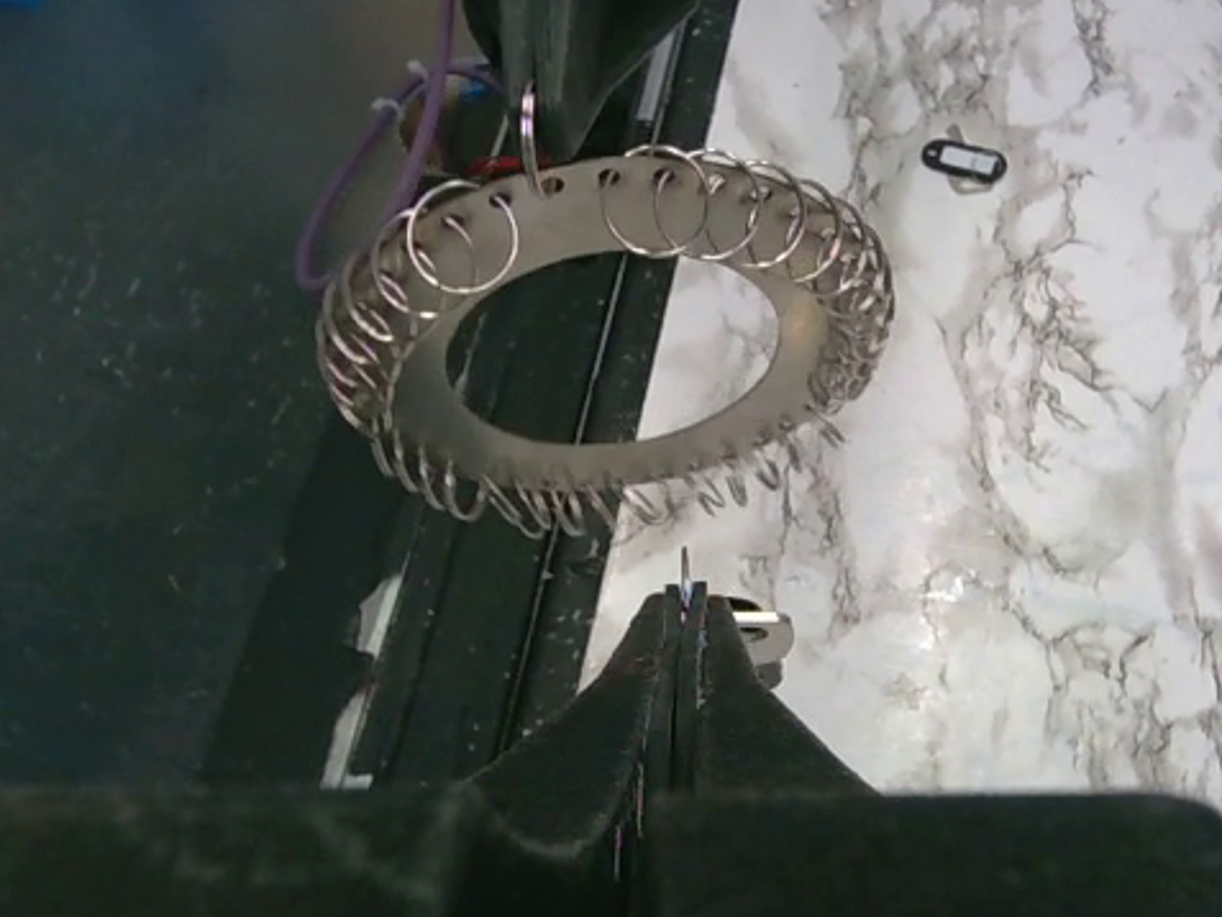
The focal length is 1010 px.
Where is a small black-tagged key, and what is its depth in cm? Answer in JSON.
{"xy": [967, 162], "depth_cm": 57.1}
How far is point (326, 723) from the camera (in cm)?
43.5
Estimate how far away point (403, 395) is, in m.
0.23
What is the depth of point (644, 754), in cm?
9.0
